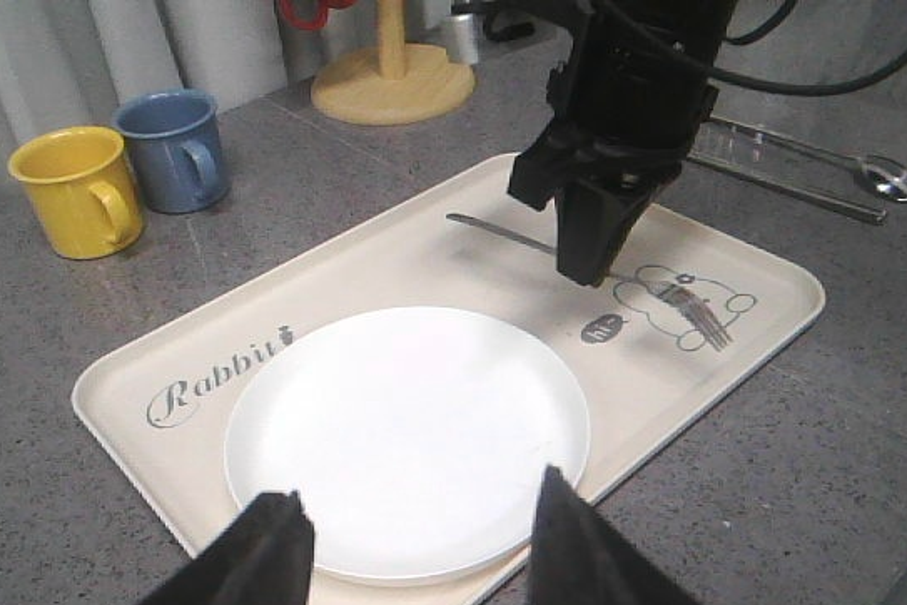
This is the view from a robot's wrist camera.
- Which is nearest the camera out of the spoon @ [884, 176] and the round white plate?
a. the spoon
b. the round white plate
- b
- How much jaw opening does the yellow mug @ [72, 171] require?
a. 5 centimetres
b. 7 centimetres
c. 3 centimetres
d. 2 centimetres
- b
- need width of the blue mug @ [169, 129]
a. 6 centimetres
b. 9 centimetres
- a
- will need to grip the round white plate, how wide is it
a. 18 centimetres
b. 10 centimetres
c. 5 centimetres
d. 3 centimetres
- a
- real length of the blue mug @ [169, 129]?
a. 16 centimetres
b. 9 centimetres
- b
